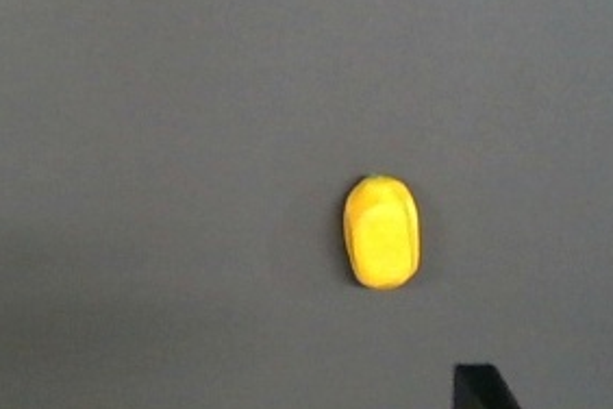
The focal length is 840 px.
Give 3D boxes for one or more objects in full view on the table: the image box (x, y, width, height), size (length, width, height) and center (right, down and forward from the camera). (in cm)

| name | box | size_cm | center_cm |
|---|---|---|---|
| yellow object | [343, 174, 77, 115] | [7.4, 4.9, 4.2] | [5.0, 1.4, 60.5] |

